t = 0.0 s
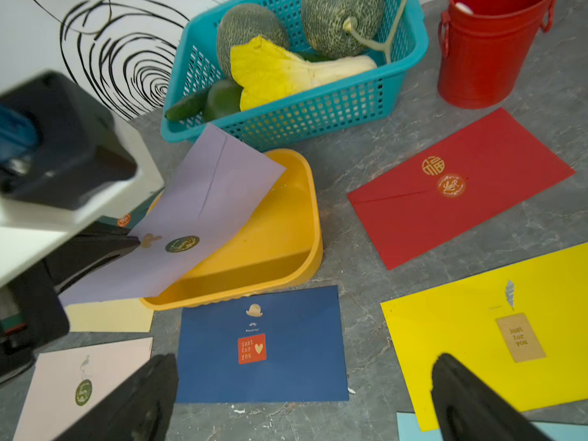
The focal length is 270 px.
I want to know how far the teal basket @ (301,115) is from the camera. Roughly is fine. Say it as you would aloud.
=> thirty-five centimetres
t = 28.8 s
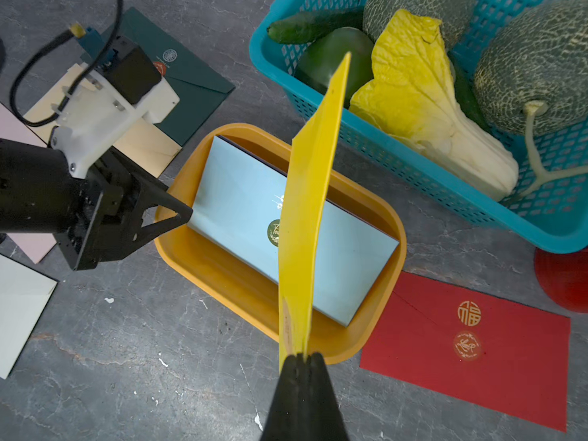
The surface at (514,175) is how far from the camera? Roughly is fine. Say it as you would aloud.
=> twenty-six centimetres
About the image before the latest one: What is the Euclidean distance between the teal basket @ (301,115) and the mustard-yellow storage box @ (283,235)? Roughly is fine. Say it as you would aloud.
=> fifteen centimetres
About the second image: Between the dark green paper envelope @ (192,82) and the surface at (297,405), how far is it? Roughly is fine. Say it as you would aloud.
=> forty-two centimetres
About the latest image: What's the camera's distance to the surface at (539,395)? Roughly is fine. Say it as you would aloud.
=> twenty-eight centimetres
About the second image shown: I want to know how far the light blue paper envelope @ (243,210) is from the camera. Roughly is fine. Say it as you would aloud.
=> twenty-nine centimetres
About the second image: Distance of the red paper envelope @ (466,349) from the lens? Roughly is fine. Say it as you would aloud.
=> thirty centimetres
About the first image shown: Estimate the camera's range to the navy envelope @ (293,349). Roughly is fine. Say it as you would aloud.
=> thirty-one centimetres
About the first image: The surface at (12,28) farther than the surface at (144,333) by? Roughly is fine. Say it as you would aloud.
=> nine centimetres
